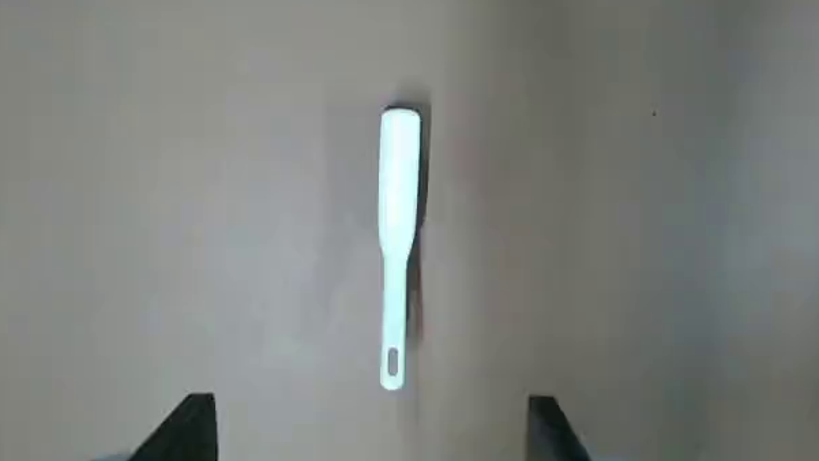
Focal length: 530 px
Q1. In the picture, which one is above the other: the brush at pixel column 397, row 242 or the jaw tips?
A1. the brush at pixel column 397, row 242

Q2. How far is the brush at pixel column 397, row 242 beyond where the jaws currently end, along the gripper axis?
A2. about 385 millimeters

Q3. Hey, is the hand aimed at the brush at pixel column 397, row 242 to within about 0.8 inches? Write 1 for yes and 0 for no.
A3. 1

